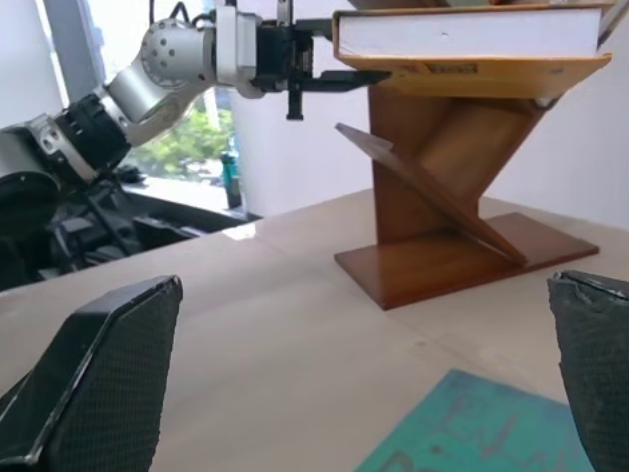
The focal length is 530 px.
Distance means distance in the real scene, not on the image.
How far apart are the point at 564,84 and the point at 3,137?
459 millimetres

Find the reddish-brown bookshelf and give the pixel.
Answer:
(457, 217)

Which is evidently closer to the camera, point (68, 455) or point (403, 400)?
point (68, 455)

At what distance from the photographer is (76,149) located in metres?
0.455

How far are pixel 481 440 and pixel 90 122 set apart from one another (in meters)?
0.400

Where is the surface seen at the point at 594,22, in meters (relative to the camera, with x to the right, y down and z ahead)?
(0.182, -0.139, 0.337)

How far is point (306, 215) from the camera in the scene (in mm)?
880

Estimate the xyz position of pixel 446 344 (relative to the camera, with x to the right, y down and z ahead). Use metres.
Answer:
(0.121, 0.099, 0.479)

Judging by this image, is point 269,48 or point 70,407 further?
point 269,48

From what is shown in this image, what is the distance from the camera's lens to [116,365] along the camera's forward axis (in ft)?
0.238

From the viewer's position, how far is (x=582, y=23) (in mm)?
337

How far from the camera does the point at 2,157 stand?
42.5cm

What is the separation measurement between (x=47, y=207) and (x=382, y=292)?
34.2 cm

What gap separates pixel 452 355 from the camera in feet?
1.524

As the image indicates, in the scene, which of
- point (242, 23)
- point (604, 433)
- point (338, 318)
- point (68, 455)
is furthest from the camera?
point (338, 318)

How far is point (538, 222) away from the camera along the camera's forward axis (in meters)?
0.733

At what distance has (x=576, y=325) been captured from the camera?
0.297 feet

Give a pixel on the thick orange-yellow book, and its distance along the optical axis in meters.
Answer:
(470, 47), 0.349 meters

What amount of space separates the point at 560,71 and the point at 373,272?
31.8 cm
